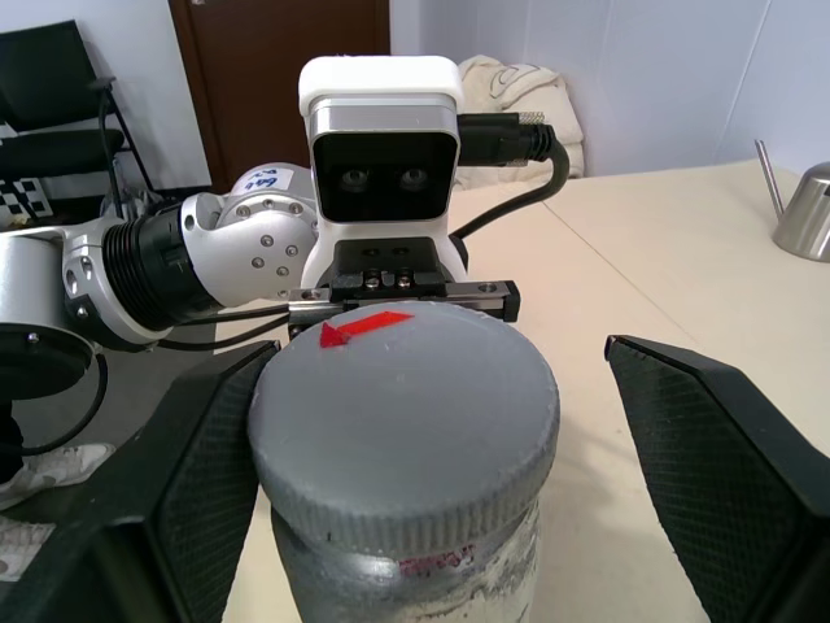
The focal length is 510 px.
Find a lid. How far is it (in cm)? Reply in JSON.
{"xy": [405, 440], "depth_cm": 7.3}
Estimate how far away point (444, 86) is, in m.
0.141
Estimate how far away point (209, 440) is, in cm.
6.6
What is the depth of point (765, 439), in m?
0.063
